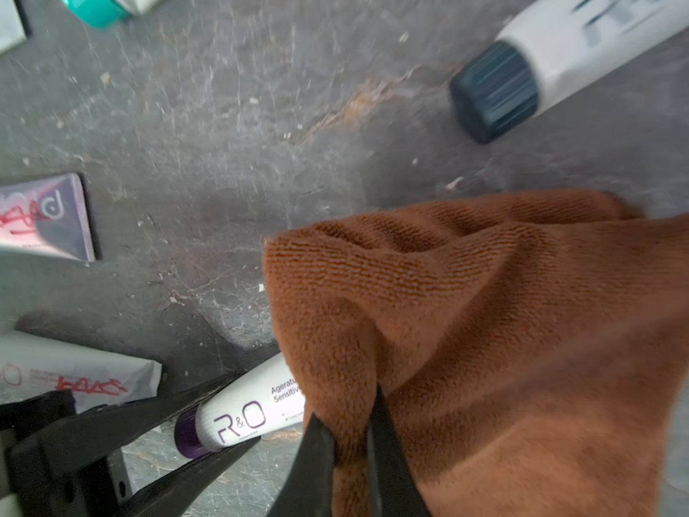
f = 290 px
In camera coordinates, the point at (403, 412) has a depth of 9.3 centimeters.
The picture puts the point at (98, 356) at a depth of 20.0 centimeters.
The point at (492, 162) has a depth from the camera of 12.5 centimeters.
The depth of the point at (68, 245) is 19.4 centimeters.
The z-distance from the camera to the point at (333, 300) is 7.8 centimeters.
